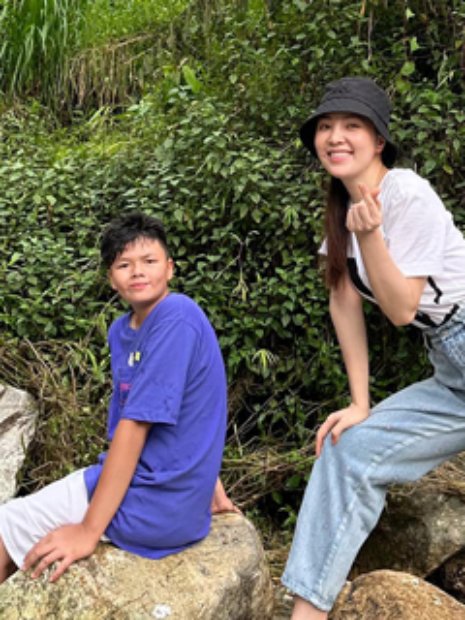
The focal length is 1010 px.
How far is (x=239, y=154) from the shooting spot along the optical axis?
4.81 m

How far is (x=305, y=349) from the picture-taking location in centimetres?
486

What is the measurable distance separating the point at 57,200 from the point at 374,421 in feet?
10.2

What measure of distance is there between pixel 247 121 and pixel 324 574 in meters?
2.71

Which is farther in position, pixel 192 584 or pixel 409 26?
pixel 409 26

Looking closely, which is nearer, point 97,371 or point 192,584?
point 192,584

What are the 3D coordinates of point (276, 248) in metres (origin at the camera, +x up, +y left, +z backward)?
(0.30, -0.21, -4.84)

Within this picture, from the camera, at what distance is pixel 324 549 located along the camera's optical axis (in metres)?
2.98

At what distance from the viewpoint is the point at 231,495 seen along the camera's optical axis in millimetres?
4735

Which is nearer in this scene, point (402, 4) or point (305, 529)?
point (305, 529)

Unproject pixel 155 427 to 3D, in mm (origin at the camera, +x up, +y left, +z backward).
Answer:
(-332, 220, -3095)

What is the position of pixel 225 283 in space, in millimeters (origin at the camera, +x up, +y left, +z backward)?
(133, 29, -4882)

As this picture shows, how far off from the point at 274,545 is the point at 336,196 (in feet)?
7.11

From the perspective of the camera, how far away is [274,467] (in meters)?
4.70

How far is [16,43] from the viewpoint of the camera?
7406mm

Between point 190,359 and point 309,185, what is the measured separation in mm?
1813

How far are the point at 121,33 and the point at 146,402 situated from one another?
5113mm

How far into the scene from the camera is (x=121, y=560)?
3.08 meters

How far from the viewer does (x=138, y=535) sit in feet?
10.1

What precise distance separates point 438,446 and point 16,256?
2.98 m

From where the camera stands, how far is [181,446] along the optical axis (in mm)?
3101
